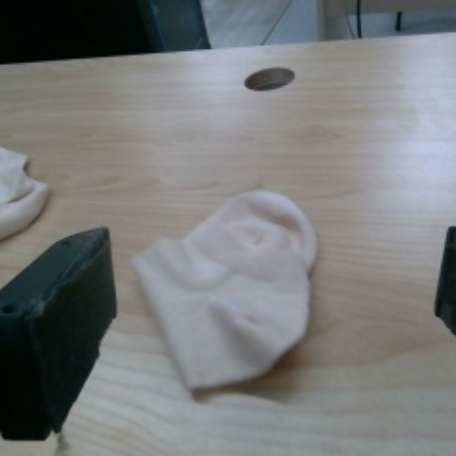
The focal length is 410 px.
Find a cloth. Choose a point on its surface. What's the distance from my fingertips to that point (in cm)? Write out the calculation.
Where the fingertips would meet: pixel (275, 251), depth ≈ 11.2 cm
Cloth: pixel (225, 282), depth ≈ 21.0 cm
Forward = object depth - fingertip depth = 21.0 - 11.2 = 9.8 cm
Right of the fingertips ≈ -1.8 cm
Down from the fingertips ≈ 2.1 cm
Distance = √(forward² + right² + down²) = √(9.8² + (-1.8)² + 2.1²) = 10.2 cm
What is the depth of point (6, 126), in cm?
44.0
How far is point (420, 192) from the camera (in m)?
0.251
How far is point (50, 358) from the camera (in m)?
0.068
